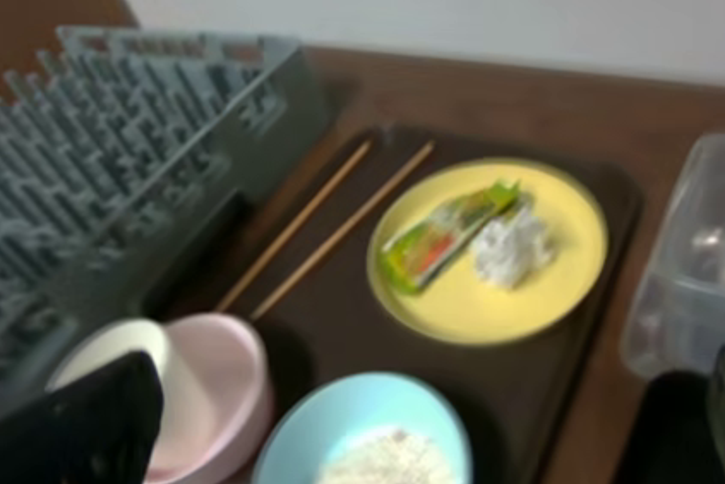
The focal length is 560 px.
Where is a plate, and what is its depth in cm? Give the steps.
Location: (465, 313)
Endpoints: (369, 252), (605, 252)
Size in pixels = 605 - 369 = 236 px
True size ~ 18.3 cm
Distance = focal length * true size / size in pixels = 560 * 18.3 / 236 = 43.4 cm
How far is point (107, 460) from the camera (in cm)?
8.3
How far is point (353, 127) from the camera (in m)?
0.634
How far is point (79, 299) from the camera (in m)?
0.413
